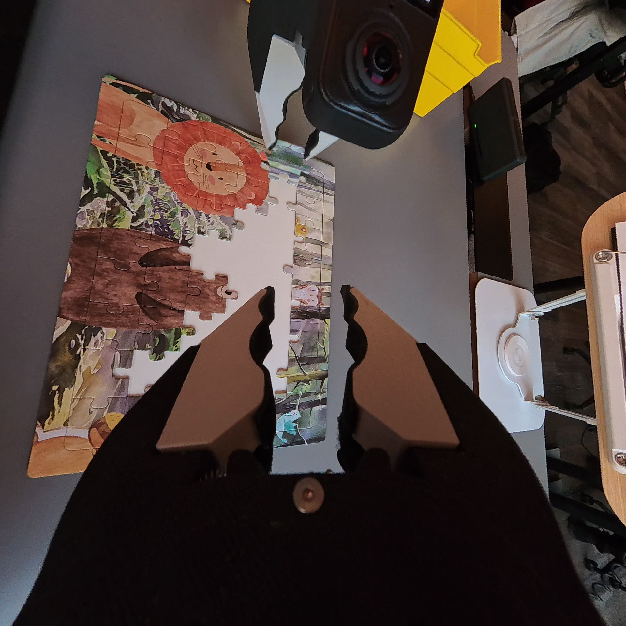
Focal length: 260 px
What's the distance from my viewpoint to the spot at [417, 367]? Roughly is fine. 0.08 metres
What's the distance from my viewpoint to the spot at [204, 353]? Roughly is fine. 0.09 metres
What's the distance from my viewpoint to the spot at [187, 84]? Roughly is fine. 0.24 metres
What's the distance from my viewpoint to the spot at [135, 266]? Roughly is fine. 0.21 metres
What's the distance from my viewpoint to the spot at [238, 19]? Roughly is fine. 0.27 metres
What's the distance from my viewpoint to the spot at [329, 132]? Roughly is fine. 0.11 metres
